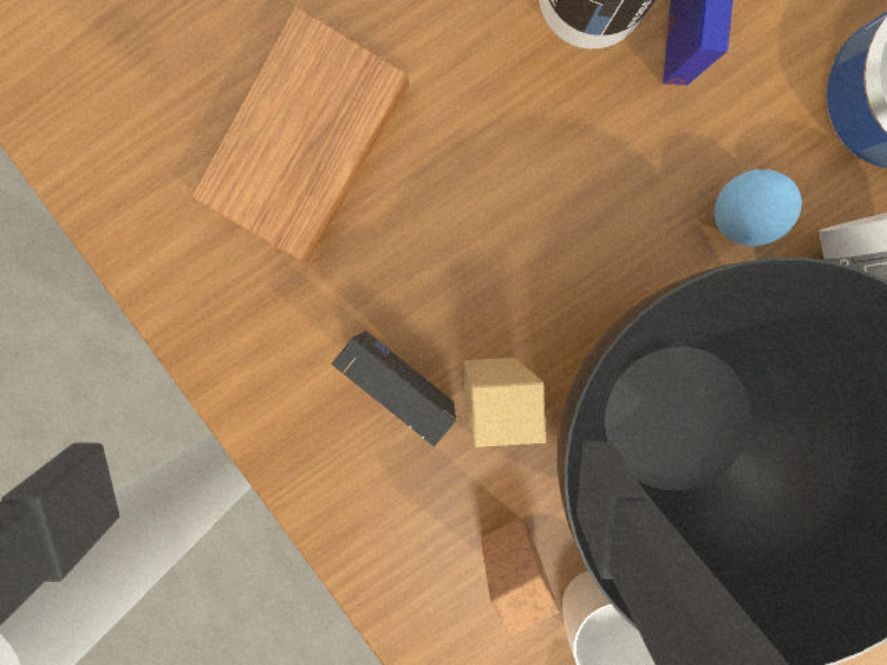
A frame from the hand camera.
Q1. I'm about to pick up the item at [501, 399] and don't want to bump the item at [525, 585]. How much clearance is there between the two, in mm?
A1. approximately 70 mm

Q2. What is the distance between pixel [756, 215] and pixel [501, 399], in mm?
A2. approximately 166 mm

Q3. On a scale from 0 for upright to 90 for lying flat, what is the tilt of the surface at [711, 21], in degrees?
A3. approximately 89°

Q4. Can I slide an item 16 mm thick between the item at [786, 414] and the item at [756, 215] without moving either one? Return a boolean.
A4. true

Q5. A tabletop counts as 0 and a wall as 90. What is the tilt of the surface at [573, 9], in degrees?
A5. approximately 90°

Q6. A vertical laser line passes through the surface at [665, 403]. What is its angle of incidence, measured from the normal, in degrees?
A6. approximately 0°

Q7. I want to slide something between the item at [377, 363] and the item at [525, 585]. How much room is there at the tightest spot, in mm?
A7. approximately 74 mm

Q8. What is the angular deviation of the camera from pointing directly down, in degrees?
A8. approximately 4°

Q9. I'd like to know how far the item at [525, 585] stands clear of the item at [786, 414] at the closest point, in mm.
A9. approximately 24 mm

